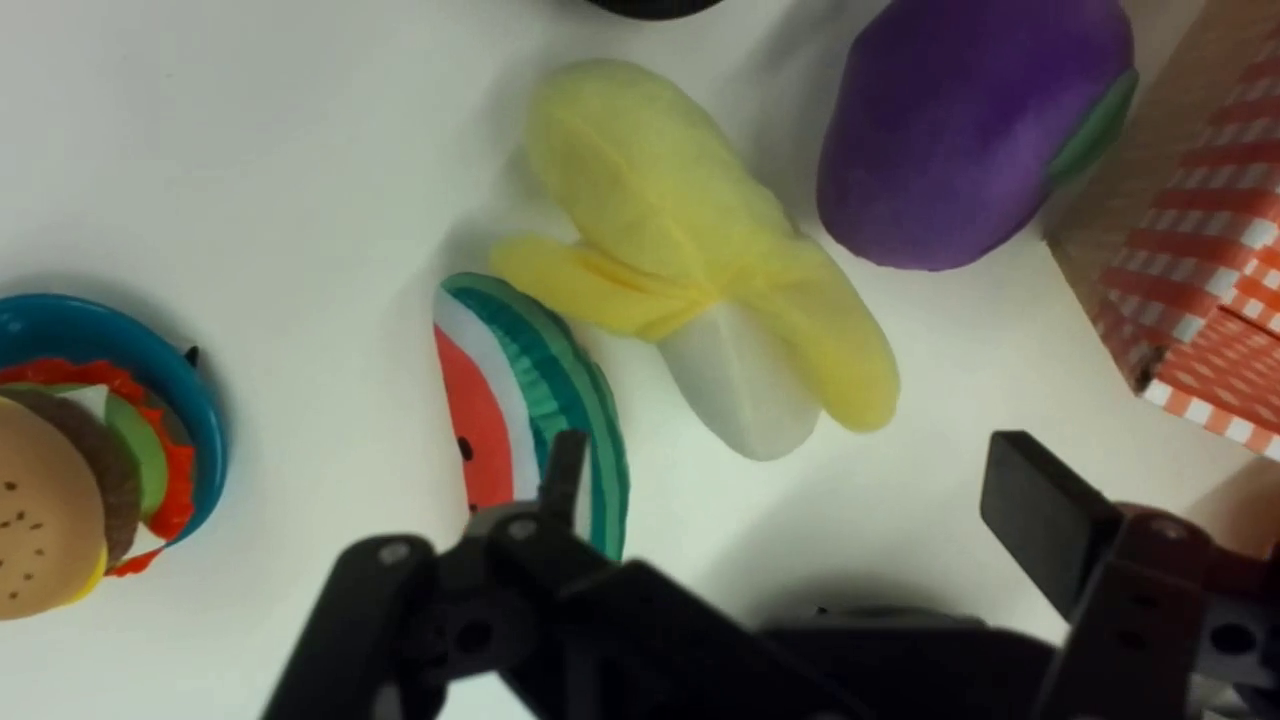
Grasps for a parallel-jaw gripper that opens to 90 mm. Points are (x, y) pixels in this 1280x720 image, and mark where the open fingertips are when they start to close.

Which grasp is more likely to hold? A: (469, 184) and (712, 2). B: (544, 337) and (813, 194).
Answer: B

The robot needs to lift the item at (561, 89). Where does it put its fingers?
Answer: [[614, 363], [787, 133]]

